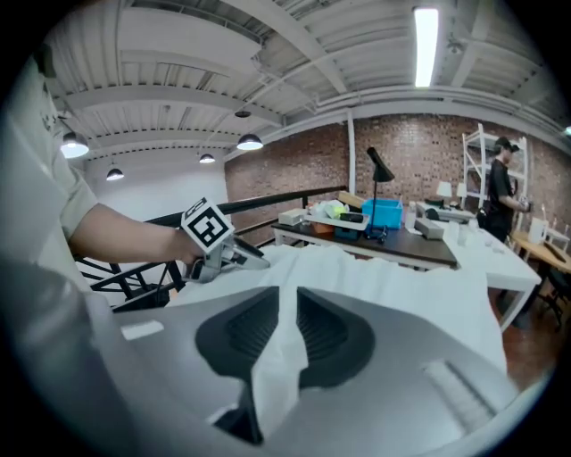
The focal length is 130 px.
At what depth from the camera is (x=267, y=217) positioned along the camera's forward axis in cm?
455.5

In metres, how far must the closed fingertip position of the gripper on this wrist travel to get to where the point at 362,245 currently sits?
0.69

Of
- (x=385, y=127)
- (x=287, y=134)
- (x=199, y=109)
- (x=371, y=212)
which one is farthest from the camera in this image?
(x=287, y=134)

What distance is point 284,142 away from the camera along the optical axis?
11.149 feet

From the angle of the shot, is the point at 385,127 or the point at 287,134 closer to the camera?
the point at 385,127

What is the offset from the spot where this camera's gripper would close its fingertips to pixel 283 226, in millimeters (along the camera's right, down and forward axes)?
(-22, -22, 947)

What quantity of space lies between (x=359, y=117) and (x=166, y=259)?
3261 millimetres

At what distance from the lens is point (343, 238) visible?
0.74 metres

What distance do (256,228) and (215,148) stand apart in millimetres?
6082

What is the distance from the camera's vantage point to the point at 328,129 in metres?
2.56

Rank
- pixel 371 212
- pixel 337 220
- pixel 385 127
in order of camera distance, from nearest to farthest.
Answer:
1. pixel 337 220
2. pixel 371 212
3. pixel 385 127

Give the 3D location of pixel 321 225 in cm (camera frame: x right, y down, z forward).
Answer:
(21.7, 1.9, 82.5)

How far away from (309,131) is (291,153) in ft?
2.42

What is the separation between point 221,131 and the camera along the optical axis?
3.67 metres

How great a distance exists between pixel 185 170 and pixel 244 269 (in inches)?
241.12

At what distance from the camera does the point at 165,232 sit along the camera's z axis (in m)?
0.19

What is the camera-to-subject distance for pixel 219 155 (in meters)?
5.40

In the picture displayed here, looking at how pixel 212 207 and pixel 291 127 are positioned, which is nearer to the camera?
pixel 212 207

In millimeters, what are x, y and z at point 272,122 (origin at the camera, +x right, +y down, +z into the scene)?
(-369, -2554, 2977)

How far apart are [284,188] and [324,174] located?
1.29 m

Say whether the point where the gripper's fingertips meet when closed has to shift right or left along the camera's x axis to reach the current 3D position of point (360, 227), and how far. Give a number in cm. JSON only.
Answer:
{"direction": "right", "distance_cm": 39.5}

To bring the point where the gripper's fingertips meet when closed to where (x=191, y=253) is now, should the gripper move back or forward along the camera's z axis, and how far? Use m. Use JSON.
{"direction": "forward", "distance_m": 0.114}

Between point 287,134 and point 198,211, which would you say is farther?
point 287,134

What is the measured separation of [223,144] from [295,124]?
364.5cm

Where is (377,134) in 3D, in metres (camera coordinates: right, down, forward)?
(1.704, -1.652, 1.969)

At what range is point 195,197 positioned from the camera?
4.99m

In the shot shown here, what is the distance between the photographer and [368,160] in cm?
222.8
